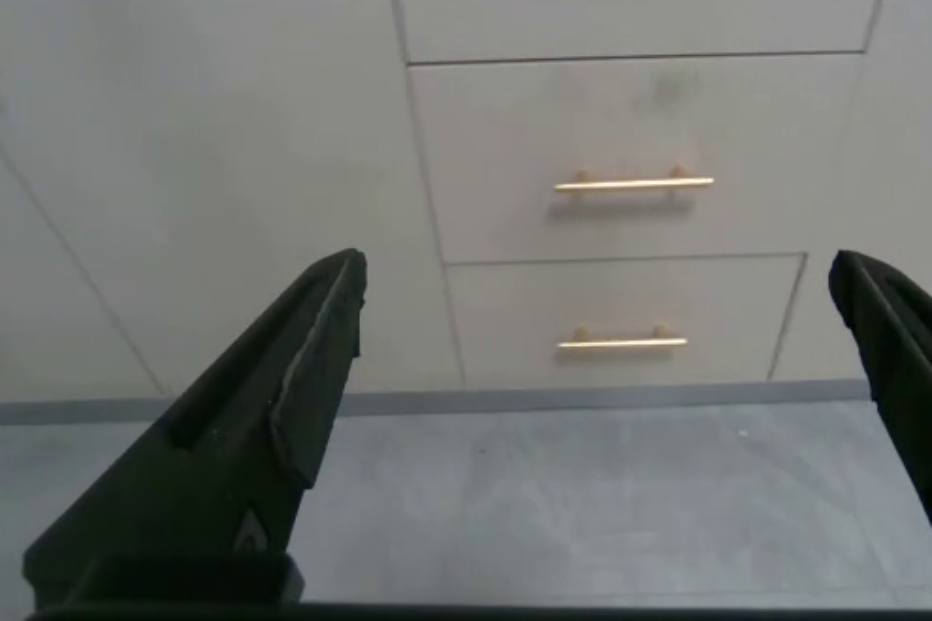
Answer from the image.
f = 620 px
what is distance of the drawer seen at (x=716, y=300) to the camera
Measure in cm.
71.4 cm.

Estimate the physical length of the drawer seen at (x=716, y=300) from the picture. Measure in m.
Around 0.386 m, longest side.

